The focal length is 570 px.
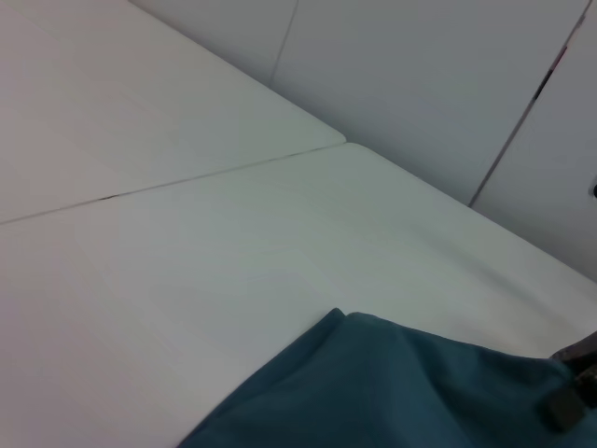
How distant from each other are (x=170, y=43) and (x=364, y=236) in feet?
1.78

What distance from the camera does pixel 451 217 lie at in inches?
29.38

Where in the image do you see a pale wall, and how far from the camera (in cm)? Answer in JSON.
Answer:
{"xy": [448, 76], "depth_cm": 80.4}

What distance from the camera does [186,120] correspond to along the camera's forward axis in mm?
698

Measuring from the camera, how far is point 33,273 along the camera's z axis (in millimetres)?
382

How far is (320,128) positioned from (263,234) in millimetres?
374

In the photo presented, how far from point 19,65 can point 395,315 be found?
50.5 centimetres

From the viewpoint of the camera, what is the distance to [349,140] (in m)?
0.91

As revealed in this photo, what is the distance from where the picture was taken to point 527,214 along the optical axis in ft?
2.60

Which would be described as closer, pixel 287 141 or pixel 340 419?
pixel 340 419

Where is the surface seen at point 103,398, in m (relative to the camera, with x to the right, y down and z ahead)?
(-0.105, 0.095, 0.320)

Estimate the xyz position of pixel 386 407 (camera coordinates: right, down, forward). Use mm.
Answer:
(64, 121, 387)

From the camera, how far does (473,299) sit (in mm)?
577

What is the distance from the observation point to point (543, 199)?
77.7 cm

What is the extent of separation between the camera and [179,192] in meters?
0.54

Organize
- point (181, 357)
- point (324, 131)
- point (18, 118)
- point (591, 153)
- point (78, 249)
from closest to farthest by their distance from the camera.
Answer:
point (181, 357) < point (78, 249) < point (18, 118) < point (591, 153) < point (324, 131)

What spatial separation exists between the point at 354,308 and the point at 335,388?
0.11 meters

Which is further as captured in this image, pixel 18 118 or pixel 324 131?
pixel 324 131
